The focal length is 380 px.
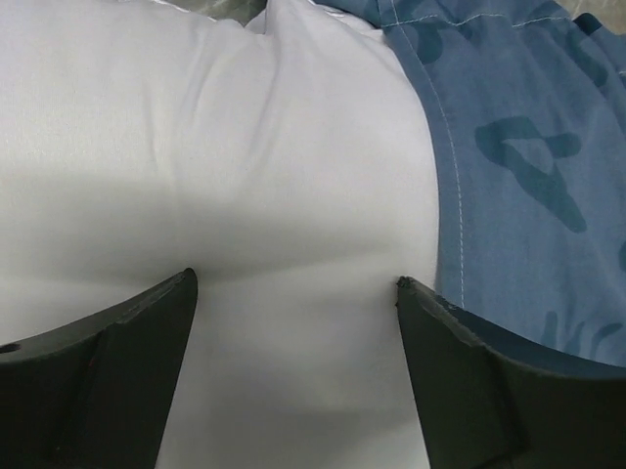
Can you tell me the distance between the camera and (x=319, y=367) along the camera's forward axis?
0.508ft

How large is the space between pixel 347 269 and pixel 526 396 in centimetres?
10.1

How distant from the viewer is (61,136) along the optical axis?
13.2 centimetres

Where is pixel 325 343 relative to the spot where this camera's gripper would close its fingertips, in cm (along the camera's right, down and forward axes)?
(1.1, 2.6, 0.6)

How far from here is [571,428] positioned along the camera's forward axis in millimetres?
54

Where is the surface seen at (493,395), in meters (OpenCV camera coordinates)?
(0.034, 0.030, 0.071)

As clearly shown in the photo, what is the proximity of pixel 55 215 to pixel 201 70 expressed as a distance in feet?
0.257

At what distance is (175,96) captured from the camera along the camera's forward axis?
148 millimetres

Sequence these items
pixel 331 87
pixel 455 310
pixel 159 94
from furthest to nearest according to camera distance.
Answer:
pixel 331 87, pixel 159 94, pixel 455 310

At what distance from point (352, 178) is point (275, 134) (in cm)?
3.7

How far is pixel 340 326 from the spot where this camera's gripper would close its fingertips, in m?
0.027

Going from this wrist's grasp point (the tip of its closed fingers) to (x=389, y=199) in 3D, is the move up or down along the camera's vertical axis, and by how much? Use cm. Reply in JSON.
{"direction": "up", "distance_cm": 3.4}

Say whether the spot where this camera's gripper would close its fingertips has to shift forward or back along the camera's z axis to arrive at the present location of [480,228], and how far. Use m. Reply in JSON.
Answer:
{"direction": "forward", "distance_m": 0.036}

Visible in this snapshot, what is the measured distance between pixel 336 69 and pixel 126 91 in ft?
0.304

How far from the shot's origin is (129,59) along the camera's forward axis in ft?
0.483

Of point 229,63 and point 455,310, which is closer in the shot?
point 455,310

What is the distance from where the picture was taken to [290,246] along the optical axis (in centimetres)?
15.3

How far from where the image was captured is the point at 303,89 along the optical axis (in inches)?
6.60

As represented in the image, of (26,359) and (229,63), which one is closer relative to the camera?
(26,359)

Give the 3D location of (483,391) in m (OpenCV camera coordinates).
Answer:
(0.034, 0.030, 0.074)

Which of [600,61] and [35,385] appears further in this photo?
[600,61]

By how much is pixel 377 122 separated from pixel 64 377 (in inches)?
5.95

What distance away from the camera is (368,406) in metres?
0.160

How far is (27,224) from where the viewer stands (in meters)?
0.127

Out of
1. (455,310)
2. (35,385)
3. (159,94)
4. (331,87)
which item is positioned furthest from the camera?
(331,87)

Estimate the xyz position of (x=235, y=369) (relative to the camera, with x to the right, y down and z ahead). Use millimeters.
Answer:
(-30, 52, 148)

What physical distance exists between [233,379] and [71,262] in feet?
0.238
